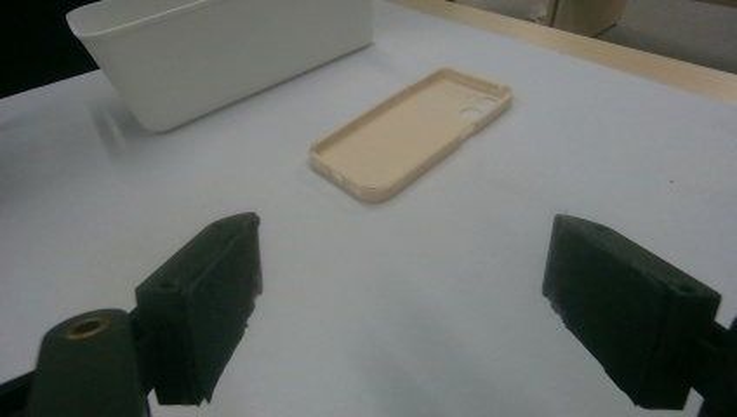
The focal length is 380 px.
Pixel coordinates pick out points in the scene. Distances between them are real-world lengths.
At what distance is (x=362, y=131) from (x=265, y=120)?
0.095m

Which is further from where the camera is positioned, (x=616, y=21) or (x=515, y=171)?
(x=616, y=21)

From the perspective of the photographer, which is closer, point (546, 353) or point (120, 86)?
point (546, 353)

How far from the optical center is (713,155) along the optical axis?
0.250m

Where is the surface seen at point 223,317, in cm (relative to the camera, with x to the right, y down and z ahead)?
(-2.9, 2.2, 7.7)

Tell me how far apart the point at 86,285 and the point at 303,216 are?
5.50 inches

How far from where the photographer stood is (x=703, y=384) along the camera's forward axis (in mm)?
62

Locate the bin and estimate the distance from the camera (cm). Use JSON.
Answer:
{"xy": [218, 52], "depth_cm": 33.0}

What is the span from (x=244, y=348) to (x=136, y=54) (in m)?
0.248

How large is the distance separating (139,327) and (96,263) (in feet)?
0.741

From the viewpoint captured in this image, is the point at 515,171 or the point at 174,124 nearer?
the point at 515,171

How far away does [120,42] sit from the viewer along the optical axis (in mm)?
286

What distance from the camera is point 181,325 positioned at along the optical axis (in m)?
0.065

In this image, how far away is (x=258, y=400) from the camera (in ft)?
0.573

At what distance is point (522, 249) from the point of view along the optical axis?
216 mm

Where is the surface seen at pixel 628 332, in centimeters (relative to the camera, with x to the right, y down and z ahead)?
(5.0, 2.4, 7.1)

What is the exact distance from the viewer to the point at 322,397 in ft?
0.566

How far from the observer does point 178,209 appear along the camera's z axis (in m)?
0.272

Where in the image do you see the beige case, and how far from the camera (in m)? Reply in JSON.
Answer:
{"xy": [418, 131], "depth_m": 0.305}
